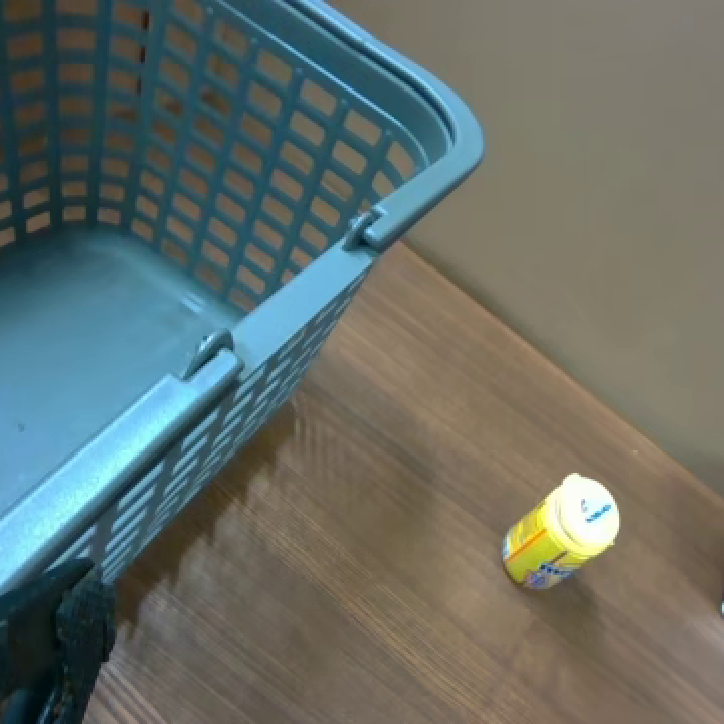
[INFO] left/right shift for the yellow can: 9.2 cm right
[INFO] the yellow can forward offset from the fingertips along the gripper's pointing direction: 30.0 cm
